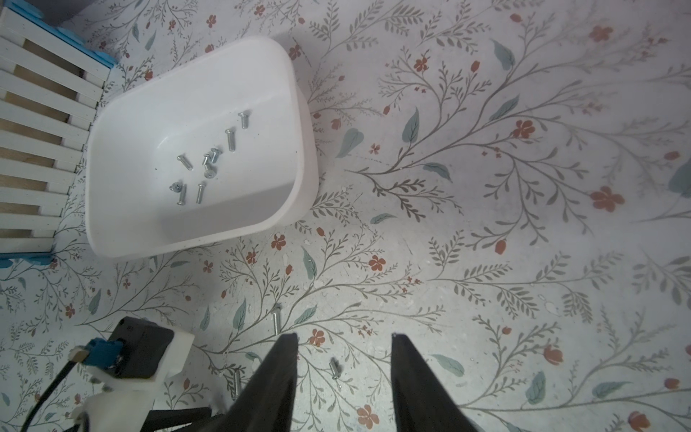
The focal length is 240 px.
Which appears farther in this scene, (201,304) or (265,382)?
(201,304)

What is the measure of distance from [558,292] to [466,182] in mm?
102

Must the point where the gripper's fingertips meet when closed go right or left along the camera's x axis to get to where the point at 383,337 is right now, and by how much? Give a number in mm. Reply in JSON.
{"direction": "right", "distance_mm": 36}

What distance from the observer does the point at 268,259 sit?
25.7cm

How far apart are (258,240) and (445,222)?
189 millimetres

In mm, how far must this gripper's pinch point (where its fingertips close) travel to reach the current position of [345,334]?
142

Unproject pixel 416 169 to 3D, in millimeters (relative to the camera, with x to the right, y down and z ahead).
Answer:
(69, -36, 224)

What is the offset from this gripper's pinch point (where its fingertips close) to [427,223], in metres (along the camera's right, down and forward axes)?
(0.075, -0.040, 0.121)

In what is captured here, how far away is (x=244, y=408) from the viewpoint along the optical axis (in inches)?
2.38

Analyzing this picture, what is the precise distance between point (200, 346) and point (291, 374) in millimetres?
243

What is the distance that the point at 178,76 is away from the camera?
23.7cm

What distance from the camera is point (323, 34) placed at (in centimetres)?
27.0

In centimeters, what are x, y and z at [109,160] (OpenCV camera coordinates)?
(-26.1, -5.4, 27.0)

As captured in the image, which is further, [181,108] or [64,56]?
[64,56]

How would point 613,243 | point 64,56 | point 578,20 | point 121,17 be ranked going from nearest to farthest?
point 613,243 → point 578,20 → point 64,56 → point 121,17

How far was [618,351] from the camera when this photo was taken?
17.0 centimetres

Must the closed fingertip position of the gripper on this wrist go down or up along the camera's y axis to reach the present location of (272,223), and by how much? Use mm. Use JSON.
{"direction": "up", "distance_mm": 42}

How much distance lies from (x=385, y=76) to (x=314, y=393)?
0.969ft

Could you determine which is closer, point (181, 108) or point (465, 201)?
point (465, 201)

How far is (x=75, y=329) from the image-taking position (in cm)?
32.6

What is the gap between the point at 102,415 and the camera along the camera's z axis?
166 mm

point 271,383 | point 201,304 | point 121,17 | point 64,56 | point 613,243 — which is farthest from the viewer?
point 121,17

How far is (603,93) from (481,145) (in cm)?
9.4

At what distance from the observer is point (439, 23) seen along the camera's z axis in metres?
0.23

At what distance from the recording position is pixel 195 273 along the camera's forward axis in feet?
0.92

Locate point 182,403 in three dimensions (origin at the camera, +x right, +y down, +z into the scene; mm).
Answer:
(-177, 198, 266)

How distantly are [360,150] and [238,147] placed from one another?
14.3cm
